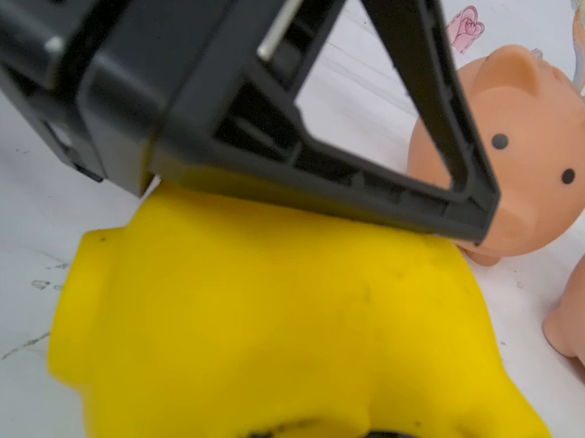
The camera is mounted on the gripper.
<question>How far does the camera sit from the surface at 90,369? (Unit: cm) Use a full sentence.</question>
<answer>From the viewpoint of this photo, the surface at 90,369 is 8.9 centimeters away.</answer>
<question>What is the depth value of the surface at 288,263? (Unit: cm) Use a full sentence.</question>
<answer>The surface at 288,263 appears at a camera distance of 8.2 centimeters.</answer>
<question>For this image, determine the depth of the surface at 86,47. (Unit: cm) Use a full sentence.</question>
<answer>The distance between the lens and the surface at 86,47 is 6.7 centimeters.</answer>
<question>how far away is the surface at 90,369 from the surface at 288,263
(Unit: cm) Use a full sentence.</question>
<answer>The distance separating the surface at 288,263 and the surface at 90,369 is roughly 4.9 centimeters.</answer>
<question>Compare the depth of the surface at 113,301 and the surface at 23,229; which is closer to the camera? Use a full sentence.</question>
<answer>In the comparison between the surface at 113,301 and the surface at 23,229, the closer to the camera is the surface at 113,301.</answer>
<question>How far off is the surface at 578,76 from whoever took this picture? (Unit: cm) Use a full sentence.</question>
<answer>From where the picture was taken, the surface at 578,76 is about 43.8 centimeters away.</answer>
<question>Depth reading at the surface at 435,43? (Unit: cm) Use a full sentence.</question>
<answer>The surface at 435,43 sits 8.5 centimeters from the camera.</answer>
